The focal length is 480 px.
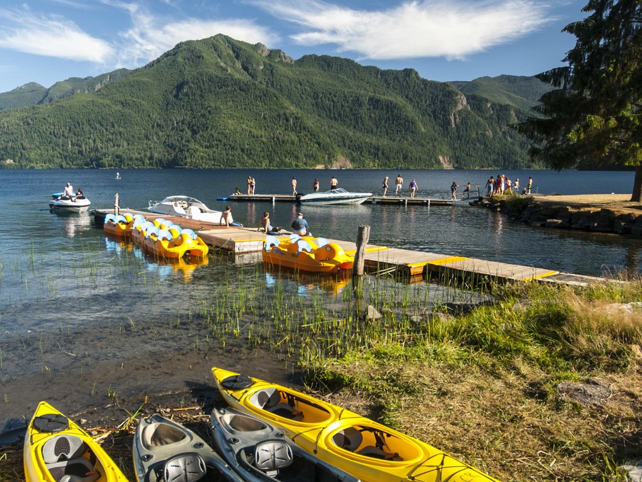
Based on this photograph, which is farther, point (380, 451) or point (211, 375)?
point (211, 375)

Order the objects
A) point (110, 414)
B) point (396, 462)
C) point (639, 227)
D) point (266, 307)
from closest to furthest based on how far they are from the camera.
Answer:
1. point (396, 462)
2. point (110, 414)
3. point (266, 307)
4. point (639, 227)

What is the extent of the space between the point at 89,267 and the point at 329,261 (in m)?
10.2

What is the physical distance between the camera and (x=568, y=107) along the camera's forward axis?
3352 centimetres

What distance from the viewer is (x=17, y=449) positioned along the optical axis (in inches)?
253

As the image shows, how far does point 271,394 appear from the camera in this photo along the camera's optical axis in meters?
7.48

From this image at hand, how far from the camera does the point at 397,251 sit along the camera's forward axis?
21628 millimetres

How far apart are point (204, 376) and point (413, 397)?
4217 millimetres

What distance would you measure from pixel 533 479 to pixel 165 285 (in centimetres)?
1372

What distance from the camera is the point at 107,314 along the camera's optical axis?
13287mm

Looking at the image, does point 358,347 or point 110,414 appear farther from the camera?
point 358,347

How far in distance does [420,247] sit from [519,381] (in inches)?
748

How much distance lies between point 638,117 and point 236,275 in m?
24.7

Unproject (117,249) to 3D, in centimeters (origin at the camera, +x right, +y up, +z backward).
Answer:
(-1084, -50, -2399)

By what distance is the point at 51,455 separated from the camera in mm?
5394

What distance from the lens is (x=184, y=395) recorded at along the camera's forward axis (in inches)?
345

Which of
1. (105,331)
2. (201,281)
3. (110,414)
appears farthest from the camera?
(201,281)

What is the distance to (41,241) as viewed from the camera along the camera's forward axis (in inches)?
1031

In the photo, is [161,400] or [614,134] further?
[614,134]

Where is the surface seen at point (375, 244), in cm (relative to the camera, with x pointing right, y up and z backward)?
(273, -23, -2784)

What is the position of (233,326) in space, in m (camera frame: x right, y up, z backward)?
(-2.44, -2.30, -12.61)

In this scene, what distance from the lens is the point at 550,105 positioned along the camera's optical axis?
34144 mm

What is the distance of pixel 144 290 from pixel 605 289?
13511 millimetres
